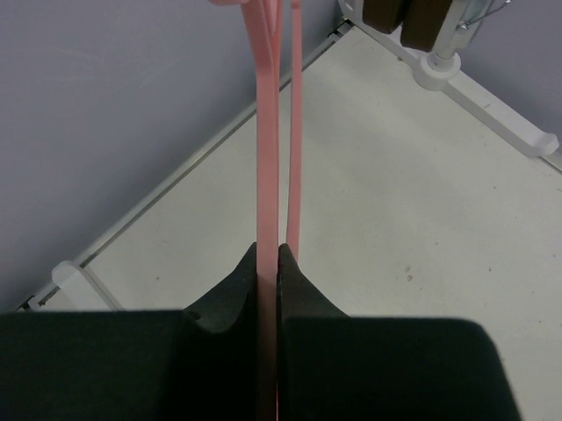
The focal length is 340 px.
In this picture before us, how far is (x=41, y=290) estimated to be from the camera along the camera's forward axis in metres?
0.463

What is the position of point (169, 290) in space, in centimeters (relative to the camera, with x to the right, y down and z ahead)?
(-14.8, 9.9, 43.4)

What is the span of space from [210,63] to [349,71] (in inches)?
8.40

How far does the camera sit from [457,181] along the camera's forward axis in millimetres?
454

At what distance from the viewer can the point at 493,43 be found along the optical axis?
0.432m

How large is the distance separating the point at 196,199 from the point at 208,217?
0.033 meters

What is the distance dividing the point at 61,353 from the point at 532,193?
0.537 metres

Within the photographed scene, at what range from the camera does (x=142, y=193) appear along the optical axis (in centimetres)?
49.5

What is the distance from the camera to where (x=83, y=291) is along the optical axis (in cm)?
41.6

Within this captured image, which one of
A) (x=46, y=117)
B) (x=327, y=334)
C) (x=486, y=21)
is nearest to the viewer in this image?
(x=327, y=334)

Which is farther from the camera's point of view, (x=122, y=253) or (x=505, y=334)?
(x=122, y=253)

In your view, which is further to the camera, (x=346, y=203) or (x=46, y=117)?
(x=346, y=203)

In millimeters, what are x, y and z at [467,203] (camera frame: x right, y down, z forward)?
(237, -13, 445)

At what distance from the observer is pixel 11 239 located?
1.284 feet

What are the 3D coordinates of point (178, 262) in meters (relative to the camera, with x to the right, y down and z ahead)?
(-0.140, 0.064, 0.444)

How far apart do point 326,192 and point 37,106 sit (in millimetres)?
326

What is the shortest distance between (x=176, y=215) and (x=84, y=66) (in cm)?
20.8

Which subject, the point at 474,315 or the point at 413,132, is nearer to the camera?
the point at 474,315

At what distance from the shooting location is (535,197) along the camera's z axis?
44.3 cm

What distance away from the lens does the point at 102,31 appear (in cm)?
30.1

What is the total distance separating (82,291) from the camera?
0.416 m

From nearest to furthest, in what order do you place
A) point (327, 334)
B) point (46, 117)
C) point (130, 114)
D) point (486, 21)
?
1. point (327, 334)
2. point (46, 117)
3. point (130, 114)
4. point (486, 21)

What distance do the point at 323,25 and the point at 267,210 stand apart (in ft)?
1.701
